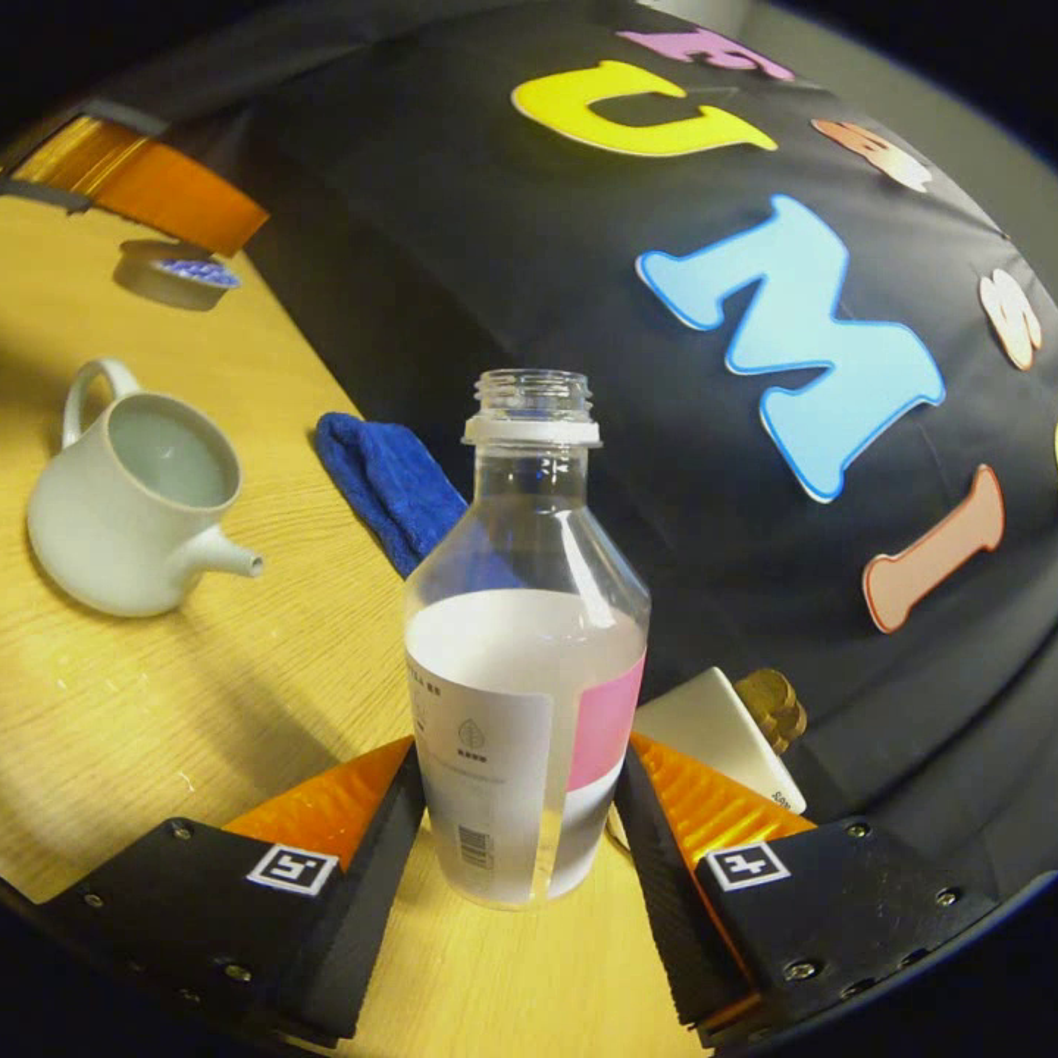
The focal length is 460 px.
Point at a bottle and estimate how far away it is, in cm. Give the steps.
Location: (529, 600)
Opposite edges: (406, 638), (645, 638)
Span in pixels = 645 − 406 = 239 px
Actual span ≈ 5.0 cm
Depth = focal length × actual span / span in pixels = 460 × 5.0 / 239 = 9.6 cm
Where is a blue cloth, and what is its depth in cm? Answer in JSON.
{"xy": [385, 472], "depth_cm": 38.8}
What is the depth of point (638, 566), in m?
0.484
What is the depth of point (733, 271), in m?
0.387
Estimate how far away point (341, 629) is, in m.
0.269
